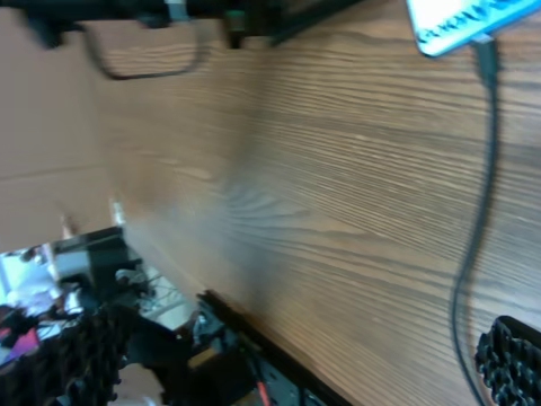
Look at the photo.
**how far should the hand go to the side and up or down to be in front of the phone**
8.0cm right, 7.8cm up

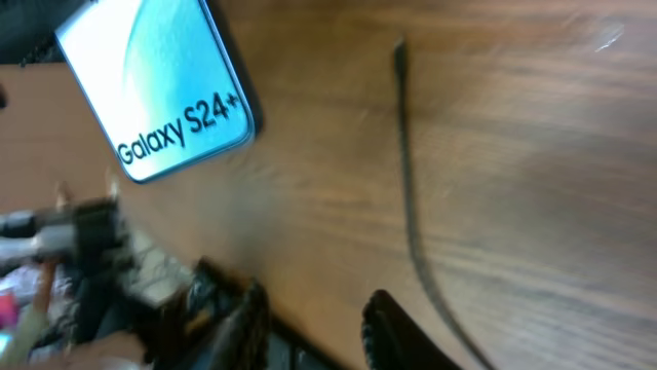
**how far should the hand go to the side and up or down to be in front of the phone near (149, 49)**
6.4cm left, 6.5cm up

